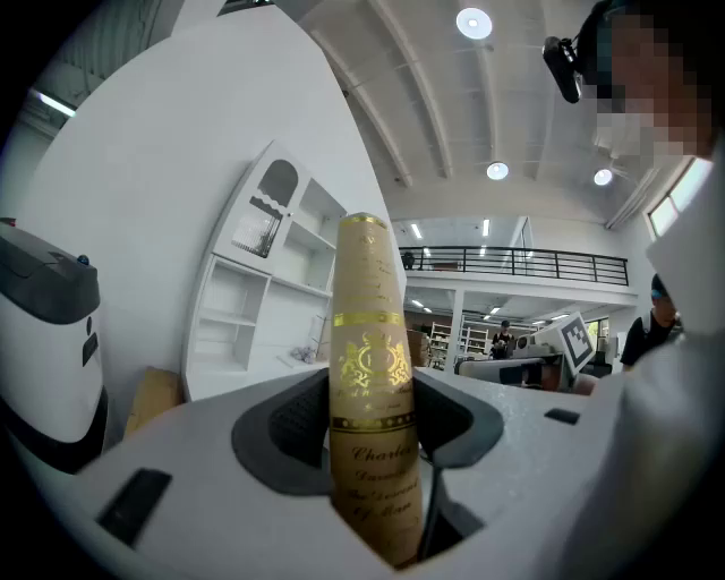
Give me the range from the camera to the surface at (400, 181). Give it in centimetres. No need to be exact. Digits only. 489
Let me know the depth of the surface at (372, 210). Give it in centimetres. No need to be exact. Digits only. 194
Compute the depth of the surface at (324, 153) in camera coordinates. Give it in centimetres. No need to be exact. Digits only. 119
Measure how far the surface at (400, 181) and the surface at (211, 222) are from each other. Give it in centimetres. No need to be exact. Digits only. 560
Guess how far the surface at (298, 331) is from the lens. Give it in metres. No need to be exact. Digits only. 1.22
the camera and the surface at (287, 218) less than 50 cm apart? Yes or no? no
